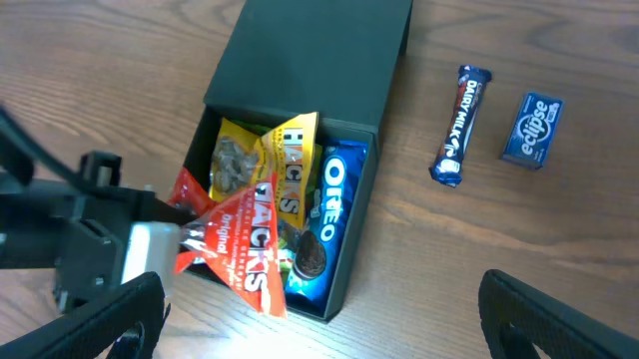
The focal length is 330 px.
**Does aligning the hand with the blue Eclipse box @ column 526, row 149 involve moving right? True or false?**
True.

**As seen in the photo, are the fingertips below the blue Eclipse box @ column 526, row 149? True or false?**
True.

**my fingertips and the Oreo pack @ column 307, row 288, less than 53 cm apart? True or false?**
True.

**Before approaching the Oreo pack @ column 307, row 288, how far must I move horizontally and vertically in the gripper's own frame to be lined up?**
The in-plane displacement from the gripper axis to the Oreo pack @ column 307, row 288 amounts to 1.0 cm left and 15.7 cm down.

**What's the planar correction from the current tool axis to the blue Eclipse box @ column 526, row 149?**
The gripper should go 21.6 cm right and 4.0 cm down.

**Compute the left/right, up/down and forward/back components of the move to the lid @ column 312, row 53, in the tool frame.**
The hand-frame displacement from the fingertips to the lid @ column 312, row 53 is 0.7 cm left, 4.8 cm up and 30.7 cm forward.

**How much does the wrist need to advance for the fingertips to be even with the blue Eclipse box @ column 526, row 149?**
24.6 cm ahead.

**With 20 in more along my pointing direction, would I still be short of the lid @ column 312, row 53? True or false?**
False.

